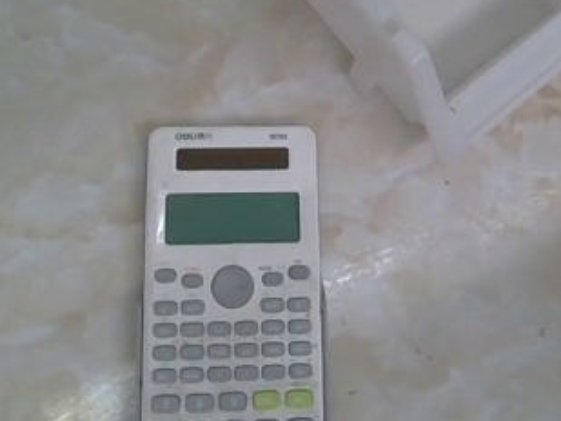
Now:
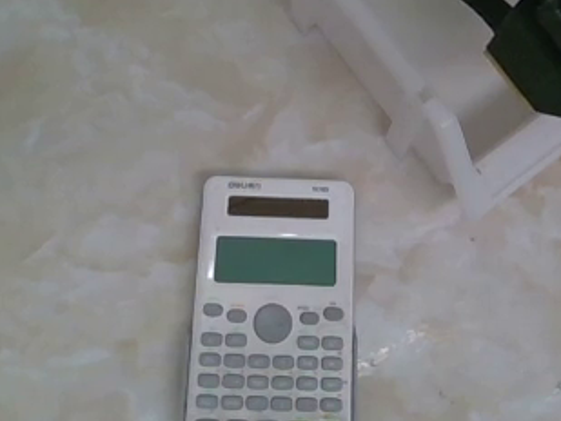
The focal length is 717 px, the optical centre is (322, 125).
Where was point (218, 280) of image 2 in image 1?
[170, 243]
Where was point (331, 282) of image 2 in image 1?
[294, 238]
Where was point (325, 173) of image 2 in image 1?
[283, 118]
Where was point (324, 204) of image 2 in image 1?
[283, 152]
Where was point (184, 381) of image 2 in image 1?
[137, 355]
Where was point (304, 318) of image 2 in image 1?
[266, 279]
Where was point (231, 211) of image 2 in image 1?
[180, 165]
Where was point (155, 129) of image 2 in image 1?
[90, 77]
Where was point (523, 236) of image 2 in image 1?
[501, 177]
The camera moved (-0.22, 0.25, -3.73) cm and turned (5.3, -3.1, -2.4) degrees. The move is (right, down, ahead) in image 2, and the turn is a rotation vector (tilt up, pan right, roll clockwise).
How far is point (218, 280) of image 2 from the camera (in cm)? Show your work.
Match in image 1: (170, 243)
Lens distortion: small
With the camera's turn undone = (170, 243) rotated by (-5.3, 3.1, 2.4) degrees = (201, 305)
Parallax in y = 305 - 280 = 25 px
Pixels from centre = 305 - 125 = 180 px
Depth = (focal length * move down - pixels from centre * move ahead) / parallax = (717 * 0.25 - 180 * (-3.73)) / 25 = (179.25 - (-671.4)) / 25 = 850.65 / 25 = 34.0 cm
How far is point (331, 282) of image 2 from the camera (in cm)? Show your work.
Match in image 1: (294, 238)
Lens distortion: small
With the camera's turn undone = (294, 238) rotated by (-5.3, 3.1, 2.4) degrees = (326, 307)
Parallax in y = 307 - 282 = 25 px
Pixels from centre = 307 - 125 = 182 px
Depth = (focal length * move down - pixels from centre * move ahead) / parallax = (717 * 0.25 - 182 * (-3.73)) / 25 = (179.25 - (-678.86)) / 25 = 858.11 / 25 = 34.3 cm
